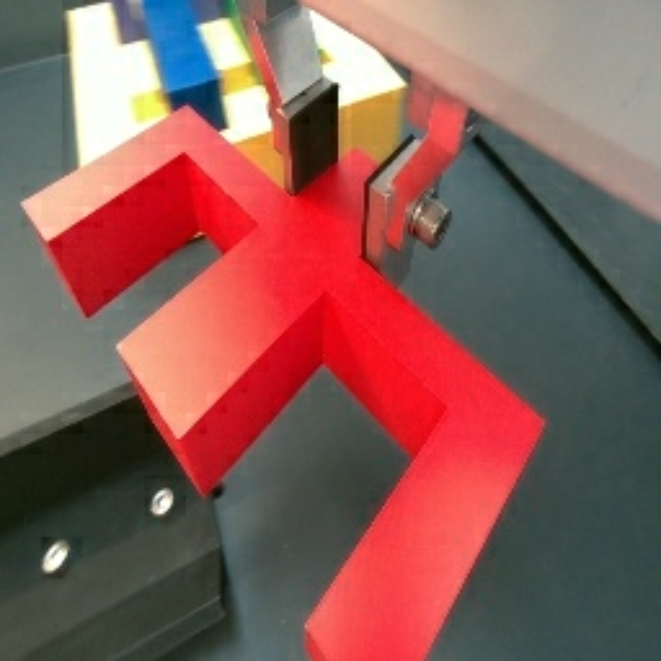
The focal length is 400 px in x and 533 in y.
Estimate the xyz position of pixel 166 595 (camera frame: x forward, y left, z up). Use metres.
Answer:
(0.173, 0.068, -0.086)

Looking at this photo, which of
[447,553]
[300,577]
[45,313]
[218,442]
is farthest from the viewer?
[45,313]

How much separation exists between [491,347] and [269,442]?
14.6cm

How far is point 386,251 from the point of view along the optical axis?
12.7 cm

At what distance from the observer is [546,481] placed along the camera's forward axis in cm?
21.4

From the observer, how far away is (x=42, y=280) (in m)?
0.29

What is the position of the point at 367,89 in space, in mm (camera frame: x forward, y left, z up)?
(300, -33, 135)

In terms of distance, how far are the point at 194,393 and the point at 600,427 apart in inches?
9.04

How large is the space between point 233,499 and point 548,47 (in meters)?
0.20

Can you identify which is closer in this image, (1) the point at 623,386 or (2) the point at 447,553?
(2) the point at 447,553

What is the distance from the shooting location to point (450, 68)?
0.07m

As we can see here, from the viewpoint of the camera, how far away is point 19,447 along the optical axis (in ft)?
0.57

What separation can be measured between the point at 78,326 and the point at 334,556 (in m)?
0.20

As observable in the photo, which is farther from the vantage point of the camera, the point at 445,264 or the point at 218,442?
the point at 445,264

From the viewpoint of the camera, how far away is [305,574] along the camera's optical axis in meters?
0.20

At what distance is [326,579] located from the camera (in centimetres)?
19.3

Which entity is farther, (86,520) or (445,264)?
(445,264)

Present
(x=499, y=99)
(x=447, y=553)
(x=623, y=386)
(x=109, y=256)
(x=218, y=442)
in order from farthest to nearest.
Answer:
1. (x=623, y=386)
2. (x=109, y=256)
3. (x=218, y=442)
4. (x=447, y=553)
5. (x=499, y=99)

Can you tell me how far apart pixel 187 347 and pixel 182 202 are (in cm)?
7.0

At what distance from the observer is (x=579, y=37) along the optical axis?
0.06m

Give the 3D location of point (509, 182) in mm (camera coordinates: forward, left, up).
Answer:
(334, -156, 93)

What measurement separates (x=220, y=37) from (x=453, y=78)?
1.095 ft

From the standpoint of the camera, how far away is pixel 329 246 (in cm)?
13.3
